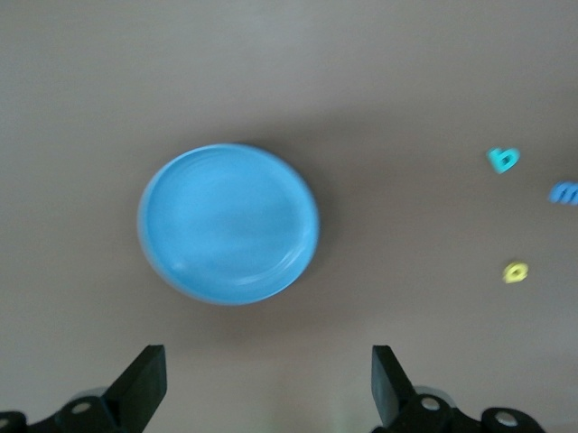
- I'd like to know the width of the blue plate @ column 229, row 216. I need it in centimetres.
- Close to 20.0 cm.
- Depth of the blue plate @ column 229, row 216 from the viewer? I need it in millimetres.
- Roughly 411 mm.
